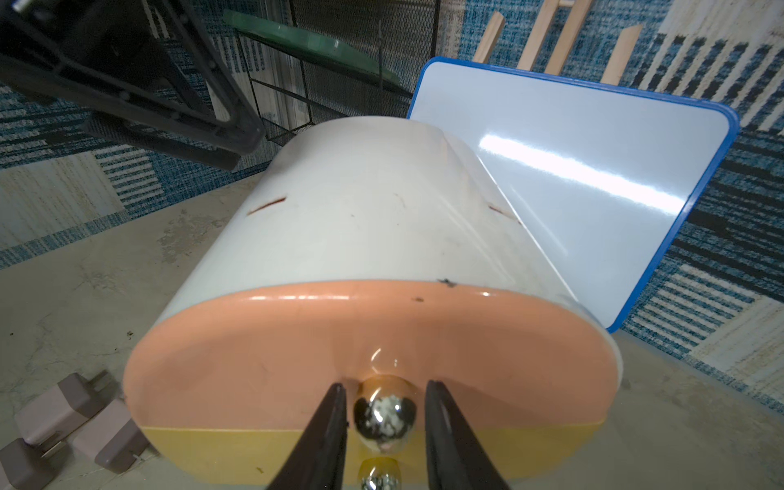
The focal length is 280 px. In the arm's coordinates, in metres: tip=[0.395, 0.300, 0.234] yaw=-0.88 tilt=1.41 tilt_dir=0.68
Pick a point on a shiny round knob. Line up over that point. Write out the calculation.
Shiny round knob: pixel (384, 418)
Where the gripper would land: (389, 399)
Offset right in the image ≈ -0.002 m
Offset up in the image ≈ -0.007 m
Image right, in the arm's axes = (cos(yaw), sin(yaw)) = (cos(-0.88), sin(-0.88)) = (0.637, -0.771)
Image up, in the arm's axes = (-sin(yaw), cos(yaw)) = (0.771, 0.637)
Move = offset right × image right + offset up × image up = -0.002 × (0.637, -0.771) + (-0.007) × (0.771, 0.637) = (-0.007, -0.003) m
New position = tip + move = (0.395, 0.300) + (-0.007, -0.003) = (0.388, 0.297) m
Length of the move = √((-0.007)² + (-0.003)²) = 0.008 m
Already lined up (within 0.02 m)? 0.008 < 0.02, so yes
